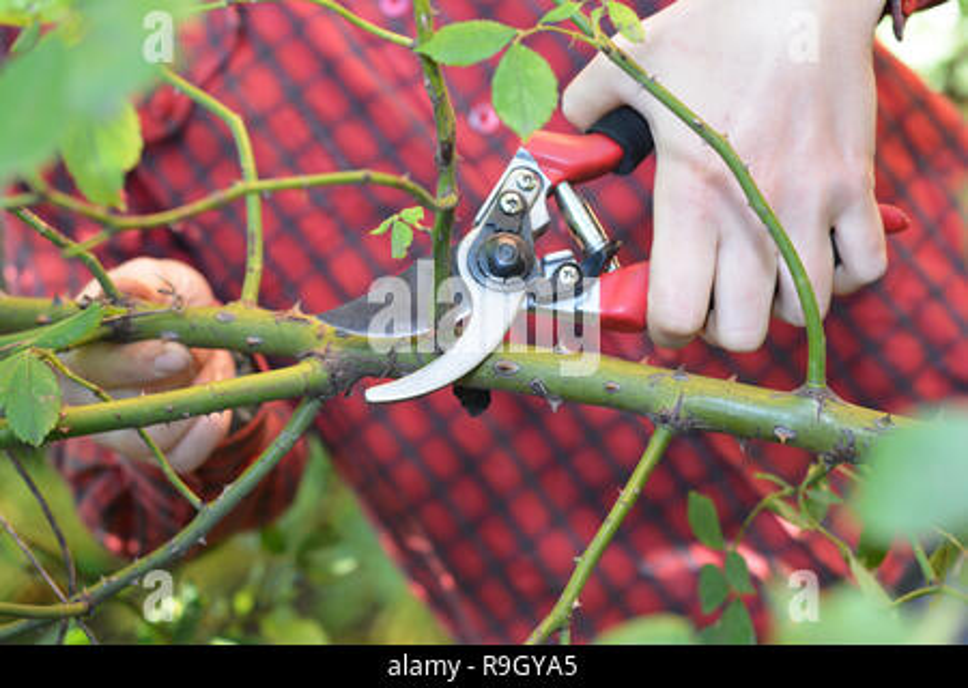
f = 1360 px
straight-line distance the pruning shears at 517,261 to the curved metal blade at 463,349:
5.1cm
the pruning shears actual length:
21.3cm
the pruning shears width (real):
7.0cm
